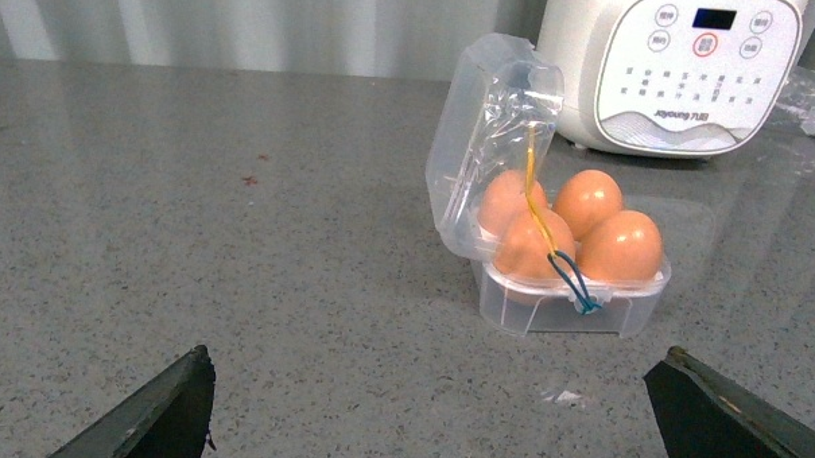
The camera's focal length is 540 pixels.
**Cutting the print down the middle and keeping only the left piece, would you still have most of the white machine at pixel (676, 28)?**
No

**Which side of centre, right or left, is the only one the part of the white machine at pixel (676, 28) is present in?**
Right

**To keep a napkin apart from the egg at pixel (623, 251), which side of the photo, left or right, should it be placed on?**
Left

